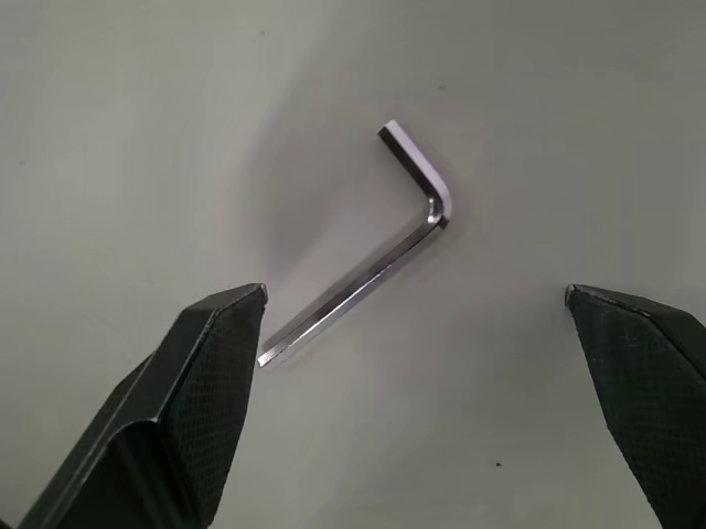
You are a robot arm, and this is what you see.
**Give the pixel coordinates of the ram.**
Can't see any ram

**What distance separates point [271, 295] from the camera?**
Approx. 4.8 inches

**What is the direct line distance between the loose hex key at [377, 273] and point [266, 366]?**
Approx. 1.7 inches

